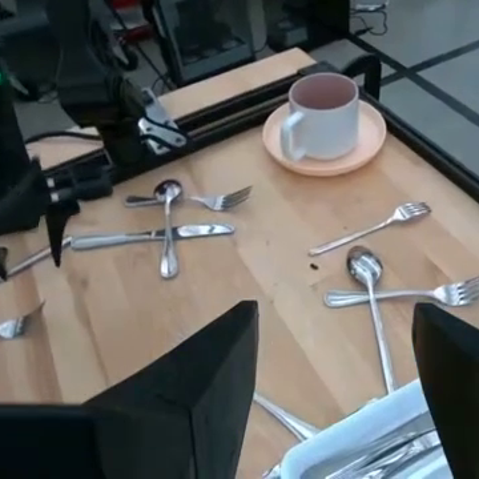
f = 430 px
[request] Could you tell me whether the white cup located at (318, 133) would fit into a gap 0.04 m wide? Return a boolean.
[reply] False
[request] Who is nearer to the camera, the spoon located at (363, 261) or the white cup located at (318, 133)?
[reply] The spoon.
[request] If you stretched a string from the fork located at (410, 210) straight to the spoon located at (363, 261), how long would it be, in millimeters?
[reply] Roughly 103 mm.
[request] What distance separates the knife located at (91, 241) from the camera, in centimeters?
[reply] Roughly 56.3 cm.
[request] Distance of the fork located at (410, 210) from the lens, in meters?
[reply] Roughly 0.556 m.
